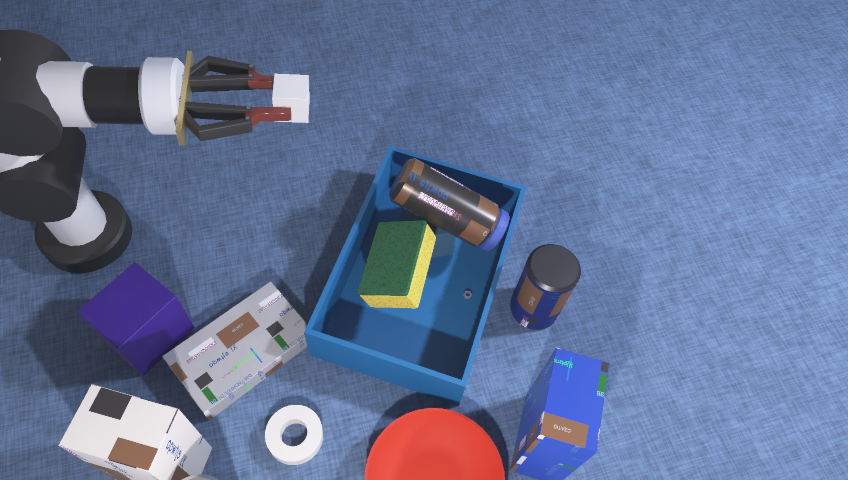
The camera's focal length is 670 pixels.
Between the can at pixel (544, 286) and the spot at (835, 154), the object deeper in the scene is the spot at (835, 154).
Between the box at pixel (238, 349) and the spot at (645, 45), the object deeper in the scene is the spot at (645, 45).
Between the jar at pixel (448, 205) and the spot at (282, 116), the object deeper in the scene is the jar at pixel (448, 205).
The image puts the spot at (843, 442) at a depth of 0.84 m.
The distance from the box at pixel (238, 349) to the spot at (835, 154) is 0.97 m.
Taking depth into account, the can at pixel (544, 286) and the spot at (282, 116) are 0.36 m apart.
The straight-line distance between the jar at pixel (448, 205) and the spot at (468, 221) is 0.03 m.
The depth of the spot at (148, 387) is 0.82 m.
